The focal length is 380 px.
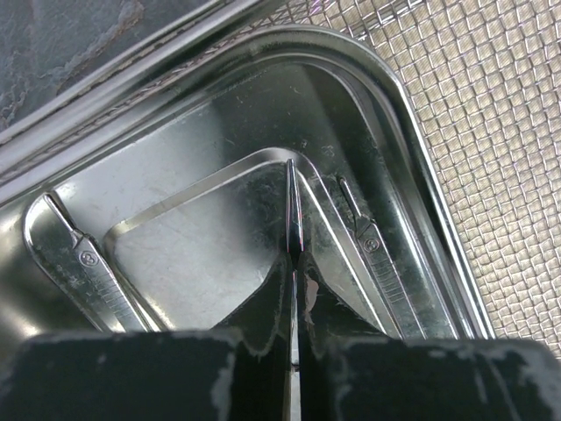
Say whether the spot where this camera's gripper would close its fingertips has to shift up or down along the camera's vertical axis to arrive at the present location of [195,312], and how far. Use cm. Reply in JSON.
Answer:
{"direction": "down", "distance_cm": 2.7}

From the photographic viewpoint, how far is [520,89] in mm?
131

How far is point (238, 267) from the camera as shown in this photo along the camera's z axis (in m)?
0.162

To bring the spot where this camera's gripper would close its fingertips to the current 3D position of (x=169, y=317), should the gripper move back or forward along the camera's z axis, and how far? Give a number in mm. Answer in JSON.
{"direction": "forward", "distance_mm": 25}

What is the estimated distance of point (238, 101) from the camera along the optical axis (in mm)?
136

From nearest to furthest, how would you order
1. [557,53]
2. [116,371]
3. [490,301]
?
[116,371] → [557,53] → [490,301]

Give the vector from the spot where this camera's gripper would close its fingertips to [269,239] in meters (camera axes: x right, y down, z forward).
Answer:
(-0.010, -0.007, 0.007)

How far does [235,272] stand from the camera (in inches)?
6.43

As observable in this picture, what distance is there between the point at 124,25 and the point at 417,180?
4.70 inches

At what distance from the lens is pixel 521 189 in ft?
0.476

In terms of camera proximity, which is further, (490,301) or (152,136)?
(490,301)

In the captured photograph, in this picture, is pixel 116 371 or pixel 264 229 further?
pixel 264 229

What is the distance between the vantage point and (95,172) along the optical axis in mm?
149

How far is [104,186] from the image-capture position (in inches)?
5.95

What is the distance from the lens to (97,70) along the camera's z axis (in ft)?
0.462

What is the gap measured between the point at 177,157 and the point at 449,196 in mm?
108

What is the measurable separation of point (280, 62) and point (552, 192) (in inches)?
4.66

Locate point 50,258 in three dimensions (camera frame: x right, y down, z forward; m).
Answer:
(-0.097, 0.020, 0.164)

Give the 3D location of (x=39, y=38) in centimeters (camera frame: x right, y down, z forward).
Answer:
(-8.5, -6.1, 13.7)

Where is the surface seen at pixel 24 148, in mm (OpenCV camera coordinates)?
(-53, -13, 80)

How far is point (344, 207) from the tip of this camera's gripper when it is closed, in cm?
2.8

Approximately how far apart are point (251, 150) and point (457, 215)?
87 mm

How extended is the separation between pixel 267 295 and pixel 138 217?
0.267ft

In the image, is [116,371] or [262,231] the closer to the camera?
[116,371]

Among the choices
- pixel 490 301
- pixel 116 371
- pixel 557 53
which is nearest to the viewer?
pixel 116 371

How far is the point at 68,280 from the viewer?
6.60 inches

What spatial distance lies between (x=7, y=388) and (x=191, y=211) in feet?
0.405
